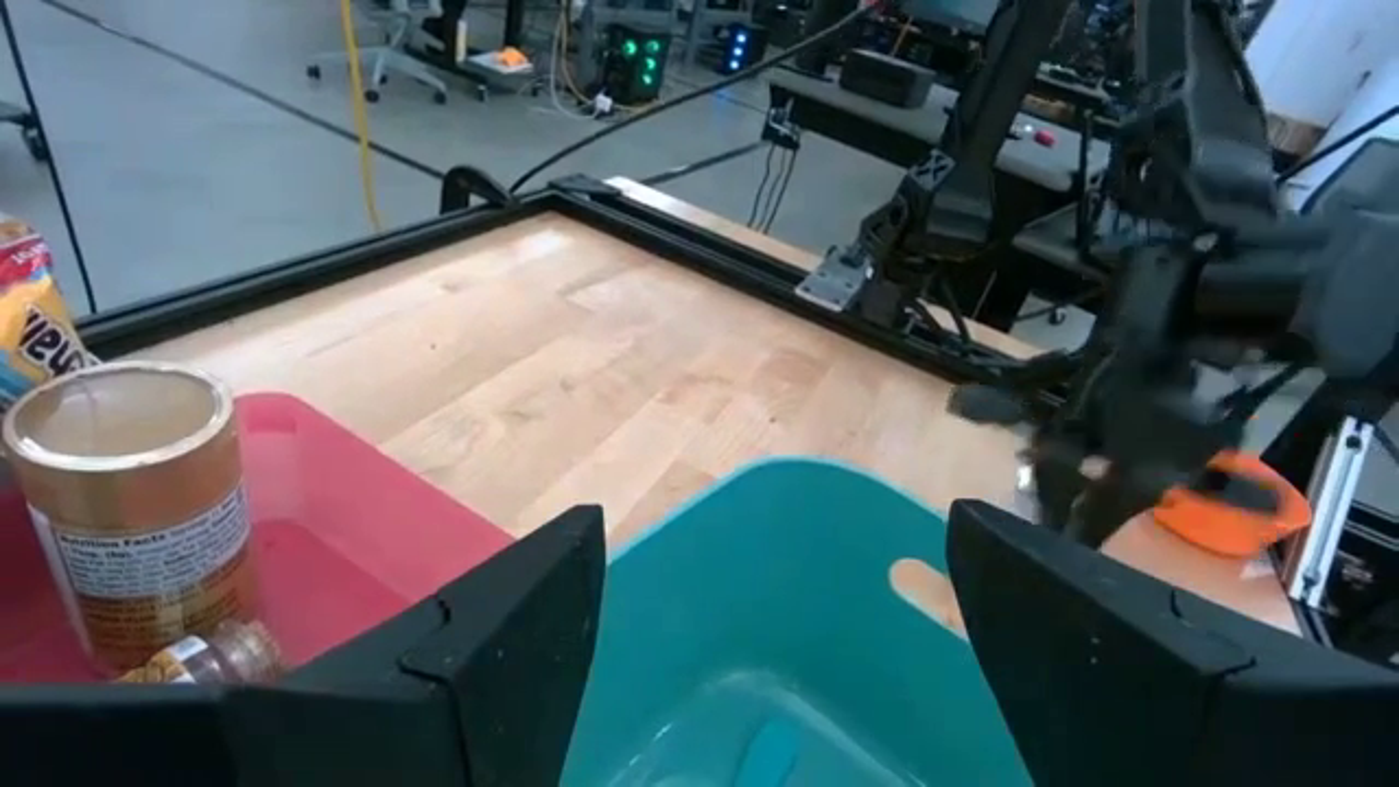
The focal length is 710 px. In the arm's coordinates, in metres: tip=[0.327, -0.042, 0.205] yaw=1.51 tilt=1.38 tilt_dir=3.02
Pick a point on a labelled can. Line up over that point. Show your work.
Labelled can: at (134, 510)
Going straight down, the gripper lands: below the picture
Gap right in the picture ≈ -0.160 m
Gap up in the picture ≈ 0.085 m
Picture right, in the arm's axes = (cos(yaw), sin(yaw)) = (cos(1.51), sin(1.51)) = (0.061, 0.998)
Picture up, in the arm's axes = (-sin(yaw), cos(yaw)) = (-0.998, 0.061)
Move = gap right × picture right + gap up × picture up = -0.160 × (0.061, 0.998) + 0.085 × (-0.998, 0.061) = (-0.095, -0.154) m
Target = tip + move = (0.327, -0.042) + (-0.095, -0.154) = (0.232, -0.196) m
Length of the move = √((-0.095)² + (-0.154)²) = 0.181 m
Lined up before the move (within 0.02 m)? 0.181 ≥ 0.02, so no
